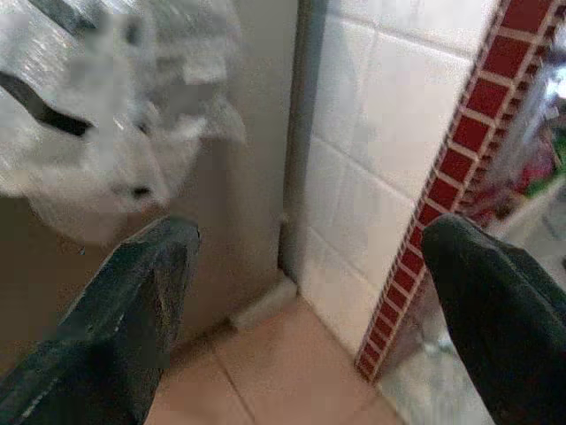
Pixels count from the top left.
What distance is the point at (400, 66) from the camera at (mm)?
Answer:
513 millimeters.
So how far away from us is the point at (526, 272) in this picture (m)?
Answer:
0.069 meters.
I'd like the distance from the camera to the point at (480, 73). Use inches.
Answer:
16.5 inches.
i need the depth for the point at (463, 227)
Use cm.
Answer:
8.9 centimeters.
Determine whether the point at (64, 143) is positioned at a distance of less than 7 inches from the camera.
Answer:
No.
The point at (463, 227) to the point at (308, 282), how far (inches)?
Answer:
32.6 inches.
